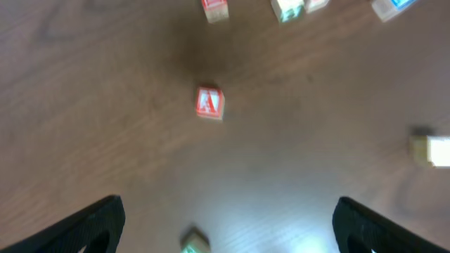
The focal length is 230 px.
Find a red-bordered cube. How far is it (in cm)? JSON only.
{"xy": [209, 95], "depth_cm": 28.0}
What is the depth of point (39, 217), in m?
0.32
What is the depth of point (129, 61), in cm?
32.2
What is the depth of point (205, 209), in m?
0.30
